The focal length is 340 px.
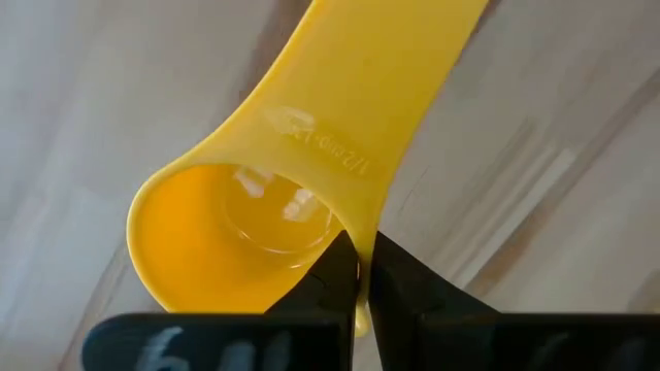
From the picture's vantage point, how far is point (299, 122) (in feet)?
0.257

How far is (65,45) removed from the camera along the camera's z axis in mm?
158

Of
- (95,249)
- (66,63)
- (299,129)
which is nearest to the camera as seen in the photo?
(299,129)

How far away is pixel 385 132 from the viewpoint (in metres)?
0.080

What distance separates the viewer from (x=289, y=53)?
0.077 metres

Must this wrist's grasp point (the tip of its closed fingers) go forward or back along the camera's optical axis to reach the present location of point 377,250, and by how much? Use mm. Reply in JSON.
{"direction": "back", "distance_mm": 22}

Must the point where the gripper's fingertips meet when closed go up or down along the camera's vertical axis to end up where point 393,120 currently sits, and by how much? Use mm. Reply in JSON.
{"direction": "up", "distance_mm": 35}

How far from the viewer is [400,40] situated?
0.249 ft

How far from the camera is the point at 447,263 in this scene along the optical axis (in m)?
0.200

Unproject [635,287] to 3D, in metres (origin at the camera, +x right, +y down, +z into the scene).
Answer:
(0.192, 0.062, 0.209)

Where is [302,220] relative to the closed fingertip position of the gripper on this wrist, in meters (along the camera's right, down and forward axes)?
(-0.021, -0.007, 0.016)

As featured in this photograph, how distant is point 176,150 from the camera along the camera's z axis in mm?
175

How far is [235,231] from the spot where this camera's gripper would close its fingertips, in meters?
0.048

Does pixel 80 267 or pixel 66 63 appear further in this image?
pixel 80 267

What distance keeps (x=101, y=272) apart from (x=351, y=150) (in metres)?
0.190

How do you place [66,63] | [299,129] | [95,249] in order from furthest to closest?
1. [95,249]
2. [66,63]
3. [299,129]

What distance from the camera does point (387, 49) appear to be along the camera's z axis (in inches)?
3.01

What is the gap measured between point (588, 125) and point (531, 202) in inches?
1.96

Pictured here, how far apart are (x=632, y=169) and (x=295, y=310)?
0.718 ft

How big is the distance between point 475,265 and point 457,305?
0.514 ft

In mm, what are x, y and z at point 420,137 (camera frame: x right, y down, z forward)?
(47, -27, 177)

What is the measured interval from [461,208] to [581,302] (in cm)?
10.8

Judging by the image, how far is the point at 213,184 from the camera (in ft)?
0.375

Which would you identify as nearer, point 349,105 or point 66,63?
point 349,105

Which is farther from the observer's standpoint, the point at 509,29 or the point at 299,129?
the point at 509,29

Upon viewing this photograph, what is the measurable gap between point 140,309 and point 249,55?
0.164 metres

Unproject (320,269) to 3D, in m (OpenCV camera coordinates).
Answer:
(-0.003, 0.018, 0.076)
